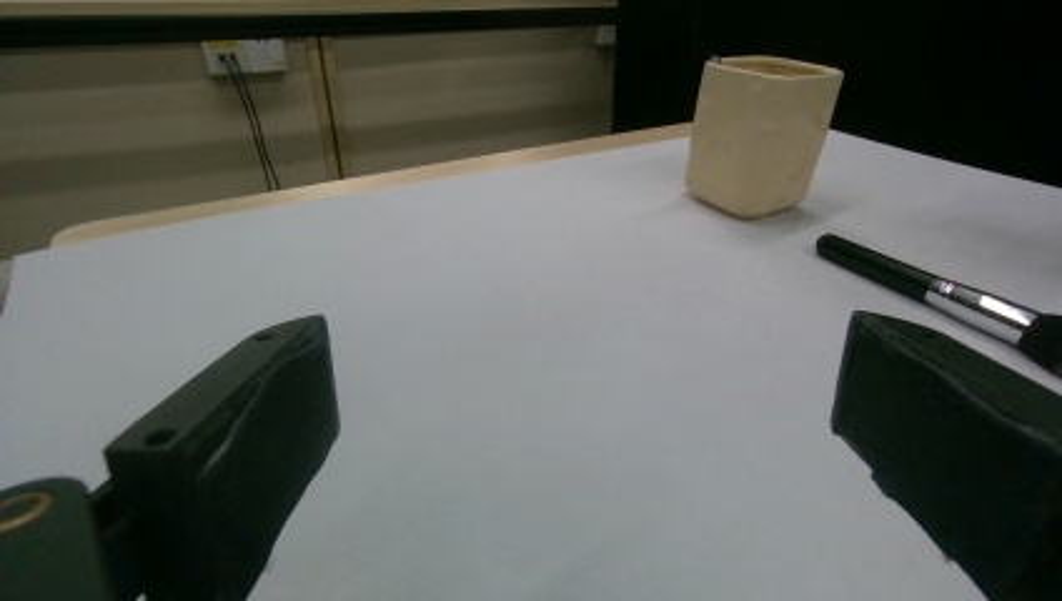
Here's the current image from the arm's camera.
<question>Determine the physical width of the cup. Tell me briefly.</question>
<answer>Best guess: 100mm.</answer>
